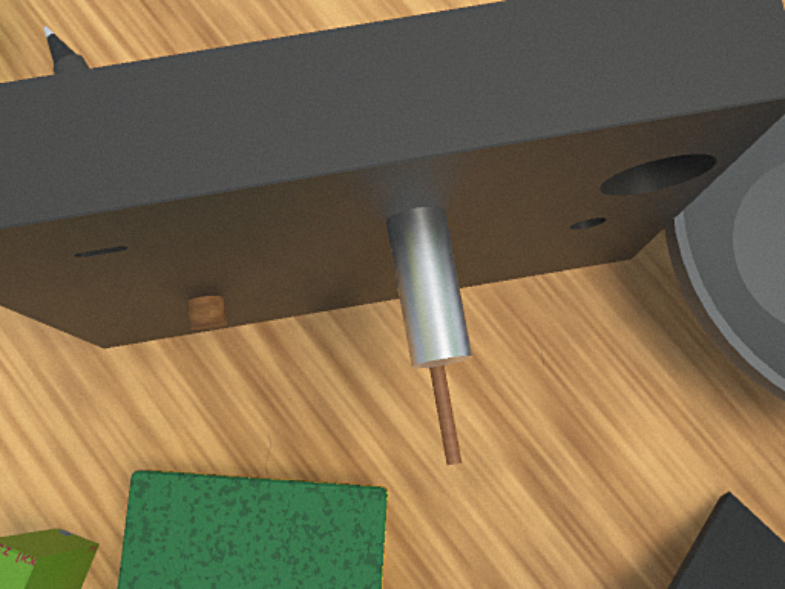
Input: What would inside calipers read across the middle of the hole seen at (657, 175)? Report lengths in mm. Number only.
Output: 32
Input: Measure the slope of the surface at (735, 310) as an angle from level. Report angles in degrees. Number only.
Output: 37
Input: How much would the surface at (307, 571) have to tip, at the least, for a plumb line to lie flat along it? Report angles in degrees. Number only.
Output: 90
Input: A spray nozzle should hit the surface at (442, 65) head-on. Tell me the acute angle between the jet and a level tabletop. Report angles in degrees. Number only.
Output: 90
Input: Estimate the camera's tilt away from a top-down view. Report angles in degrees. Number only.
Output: 11
